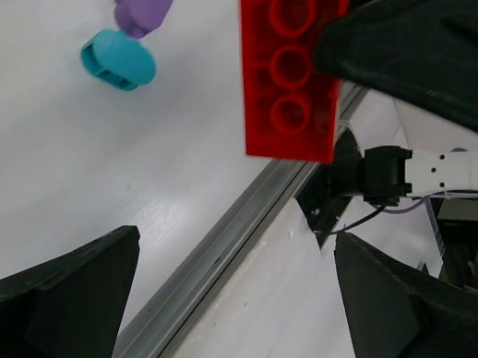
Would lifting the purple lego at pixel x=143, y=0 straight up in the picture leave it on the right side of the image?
No.
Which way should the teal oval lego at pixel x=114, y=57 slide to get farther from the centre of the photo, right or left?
Left.
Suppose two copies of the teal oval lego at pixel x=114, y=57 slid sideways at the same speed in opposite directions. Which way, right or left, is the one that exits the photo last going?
Right.
